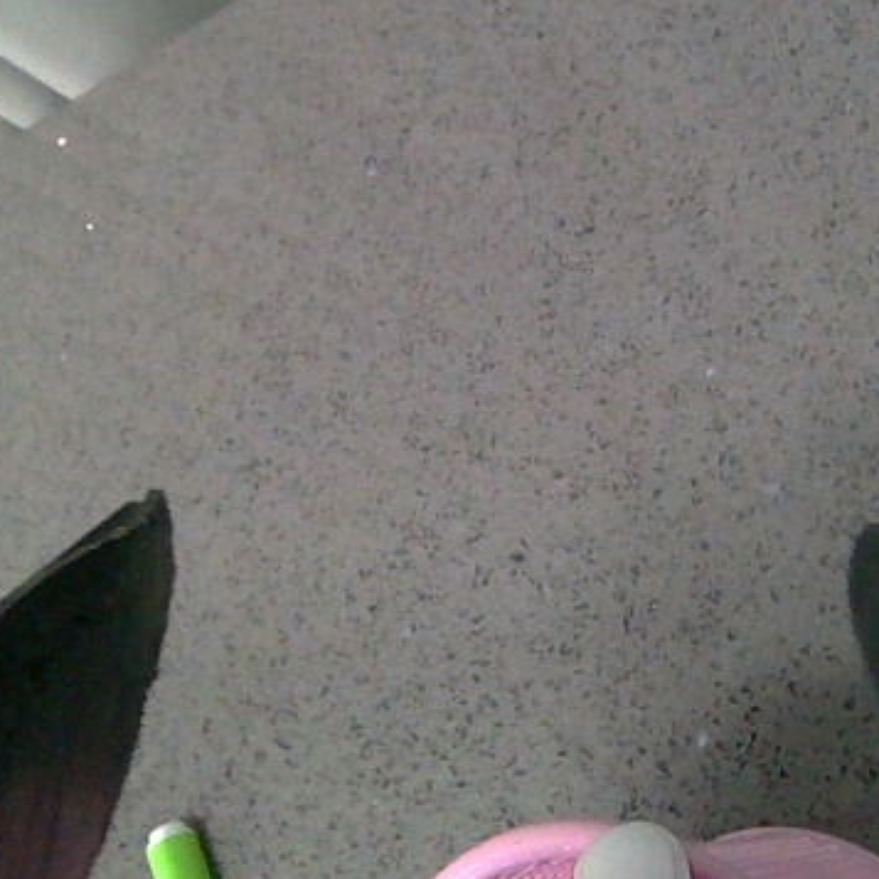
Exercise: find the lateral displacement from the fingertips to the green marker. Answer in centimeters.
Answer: left by 8.5 cm
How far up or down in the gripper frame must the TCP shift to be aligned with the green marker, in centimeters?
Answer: down by 21.2 cm
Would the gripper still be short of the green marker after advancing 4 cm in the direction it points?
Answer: yes
